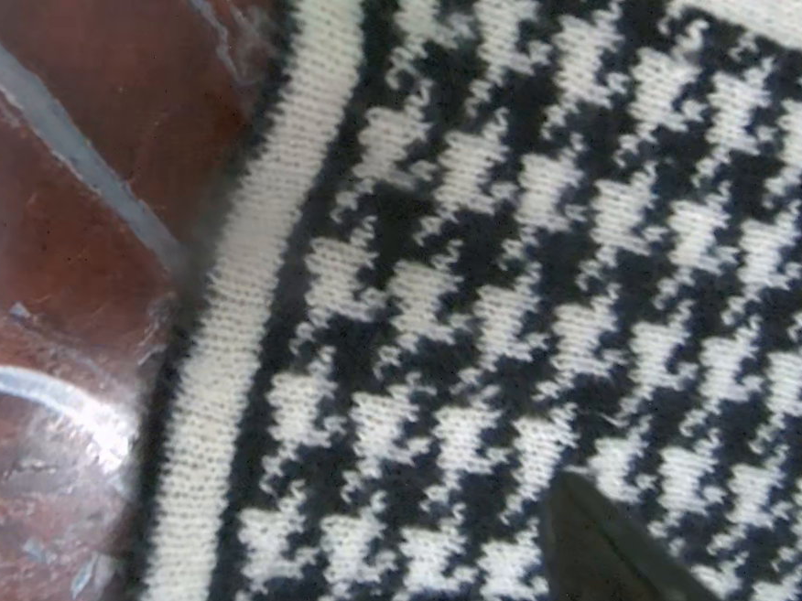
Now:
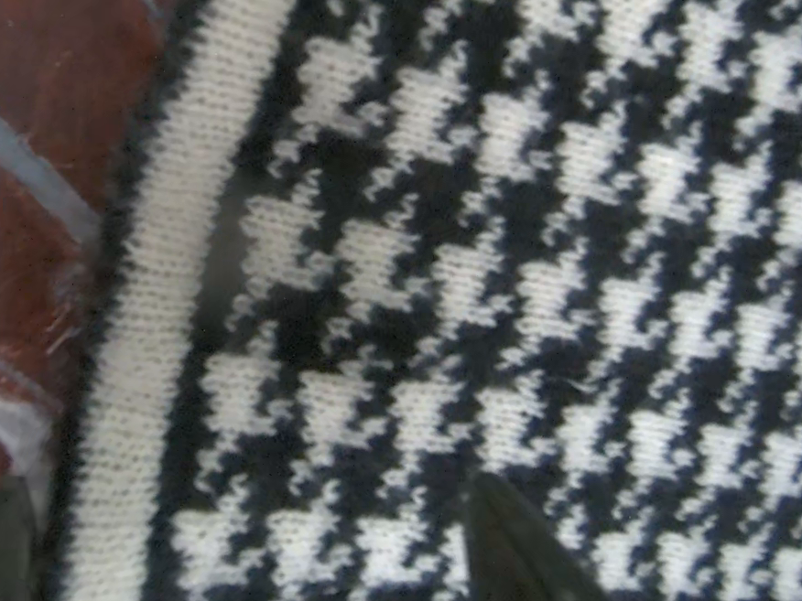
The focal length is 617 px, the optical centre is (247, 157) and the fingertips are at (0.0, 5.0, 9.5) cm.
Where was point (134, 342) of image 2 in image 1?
[212, 359]
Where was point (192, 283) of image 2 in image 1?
[263, 311]
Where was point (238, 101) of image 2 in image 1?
[308, 159]
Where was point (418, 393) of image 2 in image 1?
[460, 418]
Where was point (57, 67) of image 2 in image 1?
[156, 125]
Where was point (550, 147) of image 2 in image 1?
[585, 202]
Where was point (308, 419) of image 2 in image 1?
[360, 435]
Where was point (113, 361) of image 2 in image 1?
[195, 375]
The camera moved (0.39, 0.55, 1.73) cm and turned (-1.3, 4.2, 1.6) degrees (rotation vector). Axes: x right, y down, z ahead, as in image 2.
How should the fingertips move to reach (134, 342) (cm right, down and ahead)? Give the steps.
Match in image 1: (212, 359)
Lens distortion: small
Without the rotation = (212, 359) rotated by (1.3, -4.2, -1.6) degrees = (172, 346)
Shift in x = 172 - 134 = 38 px
Pixels from centre = 172 - 247 = -75 px
Depth = (focal length · move right - pixels from centre · move ahead) / shift = (617 · 0.39 - (-75) · 1.73) / 38 = (240.63 - (-129.75)) / 38 = 370.38 / 38 = 9.7 cm
Right of the camera ≈ -1.8 cm
Down from the camera ≈ 2.7 cm
From the fingertips = (right, down, depth) - fingertips = (-1.8, 2.7, 9.7) - (0.0, 5.0, 9.5) = (-1.8, -2.3, 0.2) cm
Between the fingers? no
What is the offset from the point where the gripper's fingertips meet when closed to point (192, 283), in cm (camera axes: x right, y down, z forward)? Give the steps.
Match in image 1: (263, 311)
Lens distortion: small
Without the rotation = (263, 311) rotated by (1.3, -4.2, -1.6) degrees = (222, 296)
Shift in x = 222 - 192 = 30 px
Pixels from centre = 222 - 247 = -25 px
Depth = (focal length · move right - pixels from centre · move ahead) / shift = (617 · 0.39 - (-25) · 1.73) / 30 = (240.63 - (-43.25)) / 30 = 283.88 / 30 = 9.5 cm
Right of the camera = (x - centre x) · depth / focal length = (192 - 247) · 9.5 / 617 = -0.8 cm
Down from the camera = (y - centre y) · depth / focal length = (283 - 157) · 9.5 / 617 = 1.9 cm
From the fingertips = (right, down, depth) - fingertips = (-0.8, 1.9, 9.5) - (0.0, 5.0, 9.5) = (-0.8, -3.1, 0.0) cm
Between the fingers? no
